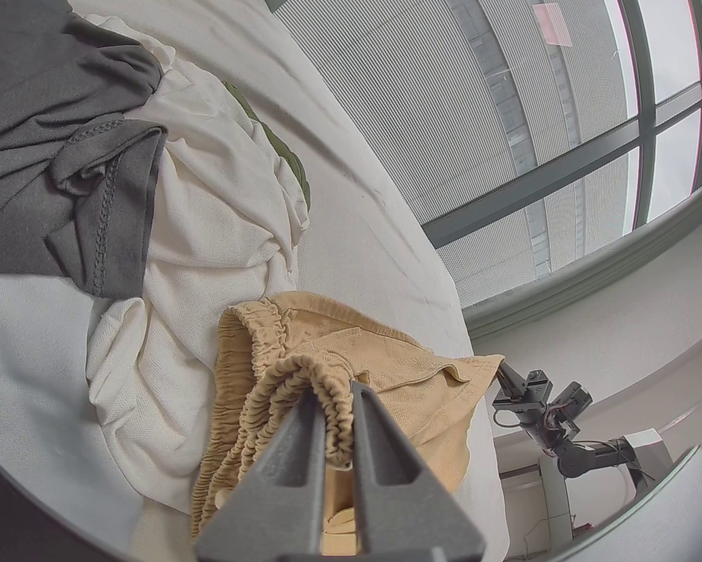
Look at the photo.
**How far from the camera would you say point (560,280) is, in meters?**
1.502 meters

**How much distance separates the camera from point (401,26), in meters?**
0.731 meters

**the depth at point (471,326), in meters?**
1.847 meters

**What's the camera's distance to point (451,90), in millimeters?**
927 millimeters

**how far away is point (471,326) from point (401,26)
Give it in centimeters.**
187.3 centimeters

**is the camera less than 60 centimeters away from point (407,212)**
No

